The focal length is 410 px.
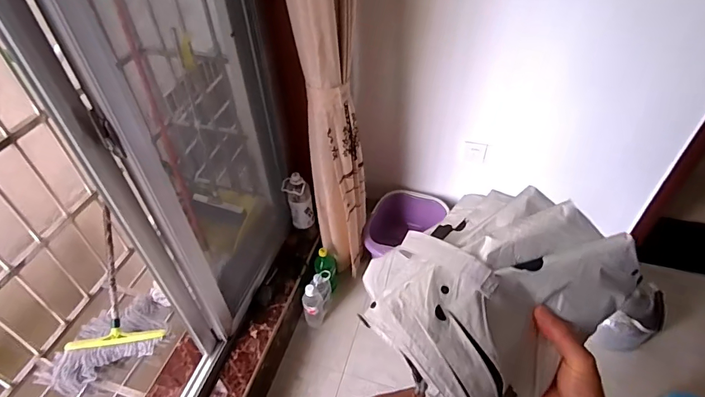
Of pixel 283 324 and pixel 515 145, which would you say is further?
pixel 515 145

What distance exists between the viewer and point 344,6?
1.038 metres

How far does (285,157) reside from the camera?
1.448m

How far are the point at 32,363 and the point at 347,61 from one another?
1454 millimetres

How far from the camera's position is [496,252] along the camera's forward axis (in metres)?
0.335

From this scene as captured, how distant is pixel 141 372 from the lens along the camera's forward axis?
1384 millimetres

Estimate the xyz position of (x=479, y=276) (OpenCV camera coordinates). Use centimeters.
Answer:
(10.1, 6.2, 32.7)

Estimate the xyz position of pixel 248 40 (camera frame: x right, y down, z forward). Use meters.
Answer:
(-0.300, -0.457, 1.181)

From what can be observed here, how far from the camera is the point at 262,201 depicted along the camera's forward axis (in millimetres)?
1748

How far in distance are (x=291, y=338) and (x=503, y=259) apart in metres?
1.353

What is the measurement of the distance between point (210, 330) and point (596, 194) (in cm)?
148.6

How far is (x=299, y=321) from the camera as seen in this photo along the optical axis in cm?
158.5

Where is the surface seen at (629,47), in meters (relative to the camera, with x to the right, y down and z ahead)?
(0.886, -0.482, 1.304)

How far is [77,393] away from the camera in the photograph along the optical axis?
1.340 metres

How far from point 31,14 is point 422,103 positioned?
124.3 centimetres

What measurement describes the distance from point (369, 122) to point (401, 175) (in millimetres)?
267

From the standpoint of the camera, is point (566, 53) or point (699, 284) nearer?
point (566, 53)

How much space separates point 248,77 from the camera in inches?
49.45

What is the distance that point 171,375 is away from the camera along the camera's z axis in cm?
126.5

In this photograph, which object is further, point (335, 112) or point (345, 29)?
point (335, 112)

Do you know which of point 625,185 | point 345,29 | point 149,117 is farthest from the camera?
point 149,117

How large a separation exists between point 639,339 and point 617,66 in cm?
93.6

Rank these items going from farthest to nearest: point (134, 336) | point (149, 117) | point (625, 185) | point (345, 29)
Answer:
point (149, 117) → point (625, 185) → point (134, 336) → point (345, 29)
